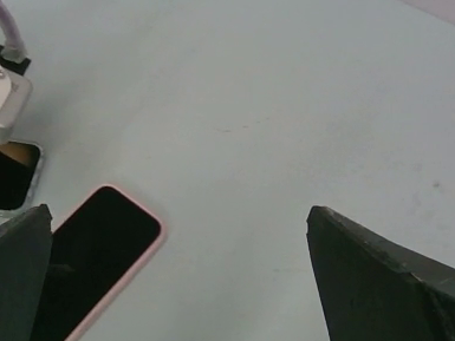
How far are the fingers' ends from the pink-edged phone at (110, 236)?
about 24.5 cm

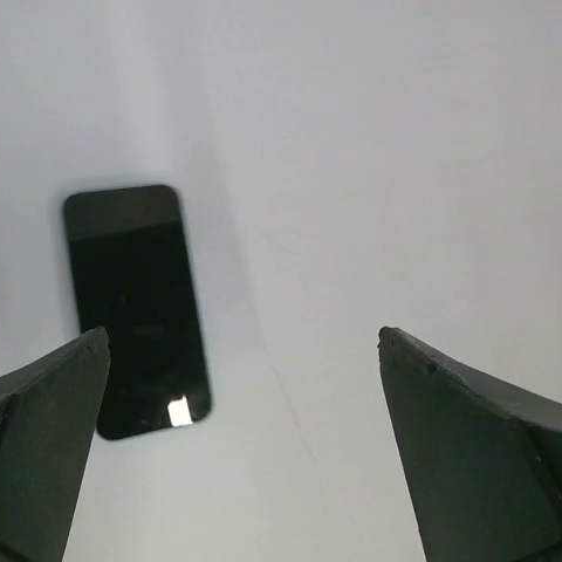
How far are the fingers' ends from the dark phone at (125, 233)?
about 14.4 cm

